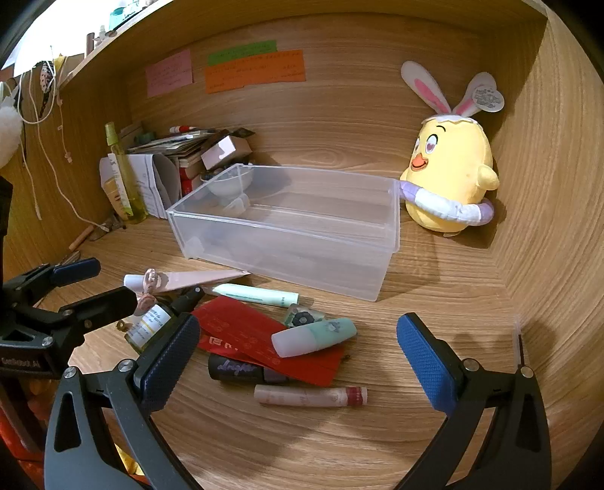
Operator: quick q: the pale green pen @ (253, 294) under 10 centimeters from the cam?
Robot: no
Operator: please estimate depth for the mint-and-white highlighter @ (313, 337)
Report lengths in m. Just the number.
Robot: 0.164
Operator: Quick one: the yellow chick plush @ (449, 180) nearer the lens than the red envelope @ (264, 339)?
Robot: no
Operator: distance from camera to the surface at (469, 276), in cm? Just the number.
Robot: 23.7
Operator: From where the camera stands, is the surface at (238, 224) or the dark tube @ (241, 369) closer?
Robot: dark tube @ (241, 369)
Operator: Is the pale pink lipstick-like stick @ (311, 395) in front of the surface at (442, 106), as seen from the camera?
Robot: yes
